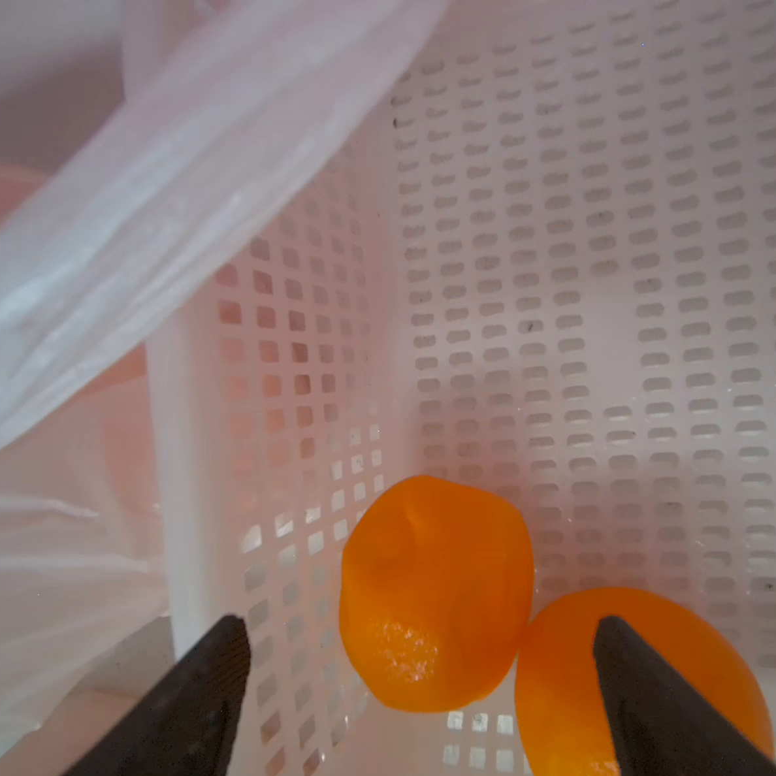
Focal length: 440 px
how wide would u say the orange near x=437, y=581 is
[cm]
Answer:
6.8cm.
Checking: how far is the white perforated plastic basket from my camera right now (cm)?
Answer:
18.2cm.
How far apart are the white perforated plastic basket near x=659, y=281 and the plastic bag near x=211, y=148 in real space, point to point (cm)?
Answer:
17.3cm.
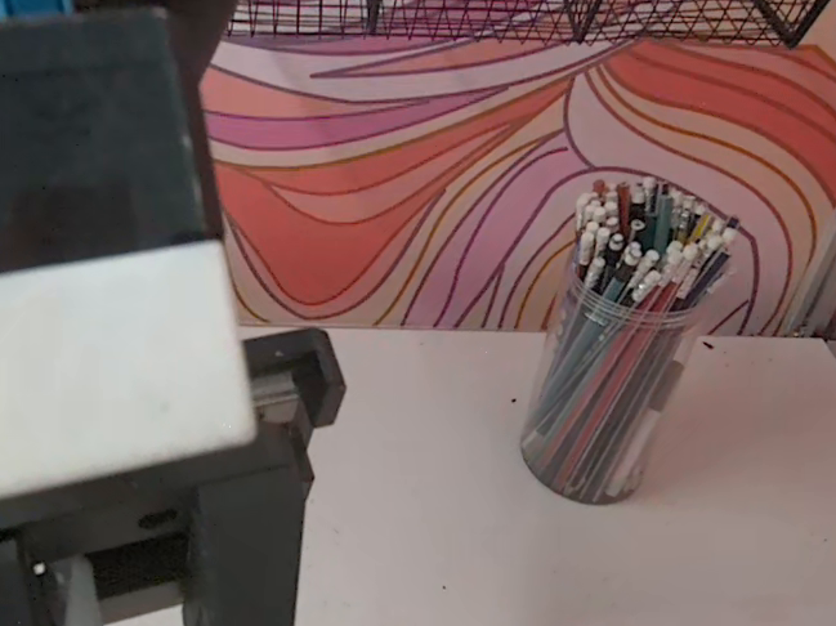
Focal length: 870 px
how wide would u say the pen cup is
[cm]
Answer:
7.7cm.
Checking: how far is the pen cup from my camera right now (cm)?
Answer:
51.8cm.
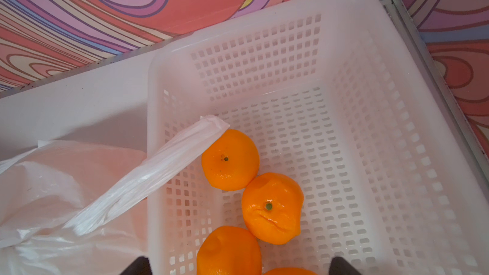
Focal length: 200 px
Checking: how far is the white basket from my camera right now (cm)?
Answer:
30.1cm.
